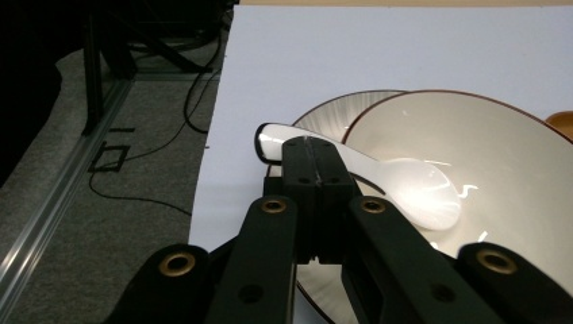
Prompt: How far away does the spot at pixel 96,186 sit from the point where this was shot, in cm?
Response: 96cm.

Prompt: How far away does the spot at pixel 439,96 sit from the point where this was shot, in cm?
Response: 16cm.

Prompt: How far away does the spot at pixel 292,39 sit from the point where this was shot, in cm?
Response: 32cm.

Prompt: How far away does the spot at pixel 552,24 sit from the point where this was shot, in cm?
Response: 35cm.

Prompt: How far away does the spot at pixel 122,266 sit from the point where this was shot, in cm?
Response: 80cm.

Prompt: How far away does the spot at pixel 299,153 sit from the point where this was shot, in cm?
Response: 11cm.

